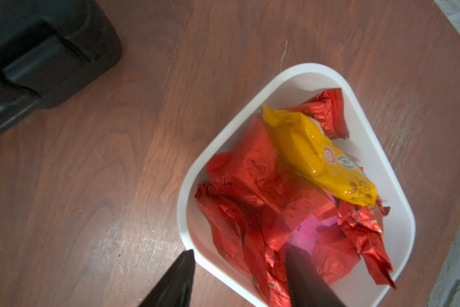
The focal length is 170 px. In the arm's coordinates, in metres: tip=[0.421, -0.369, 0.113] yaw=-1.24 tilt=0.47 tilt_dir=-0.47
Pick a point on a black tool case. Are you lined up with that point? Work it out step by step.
Black tool case: at (39, 53)
Going straight down, the gripper lands at: (211, 195)
Offset right in the picture ≈ -0.092 m
Offset up in the picture ≈ 0.100 m
Picture right, in the arm's axes = (cos(yaw), sin(yaw)) = (cos(-1.24), sin(-1.24)) = (0.325, -0.946)
Picture up, in the arm's axes = (-sin(yaw), cos(yaw)) = (0.946, 0.325)
Move = offset right × picture right + offset up × picture up = -0.092 × (0.325, -0.946) + 0.100 × (0.946, 0.325) = (0.065, 0.120) m
Target = tip + move = (0.421, -0.369) + (0.065, 0.120) = (0.486, -0.249) m
Distance to move = √(0.065² + 0.120²) = 0.136 m
Lined up (within 0.02 m)? 0.136 ≥ 0.02, so no
